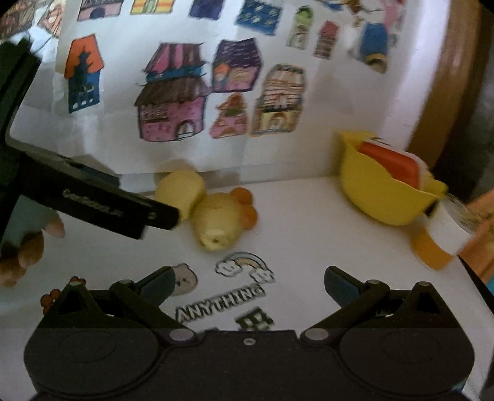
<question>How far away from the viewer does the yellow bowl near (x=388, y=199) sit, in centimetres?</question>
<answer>29 cm, roughly.</answer>
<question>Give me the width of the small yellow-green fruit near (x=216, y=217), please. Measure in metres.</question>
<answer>I'd put it at 0.05 m.</answer>
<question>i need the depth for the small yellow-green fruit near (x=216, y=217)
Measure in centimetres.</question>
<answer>About 21 cm.</answer>
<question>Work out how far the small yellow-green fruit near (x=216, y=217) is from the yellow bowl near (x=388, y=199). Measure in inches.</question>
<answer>Somewhere around 10 in.</answer>
